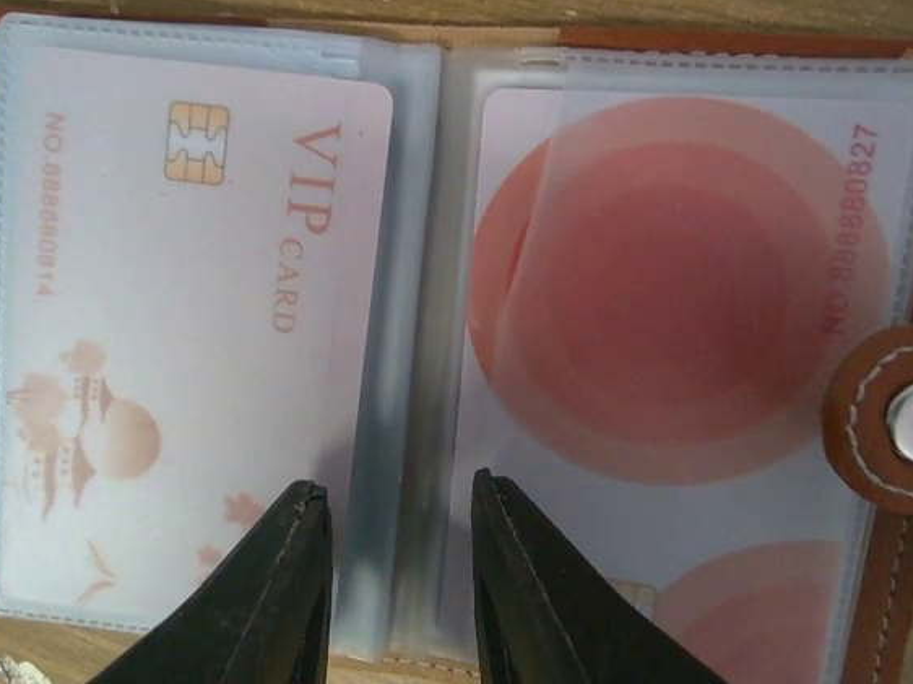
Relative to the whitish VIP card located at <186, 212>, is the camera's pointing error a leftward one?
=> no
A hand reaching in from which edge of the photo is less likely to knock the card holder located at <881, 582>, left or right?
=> left
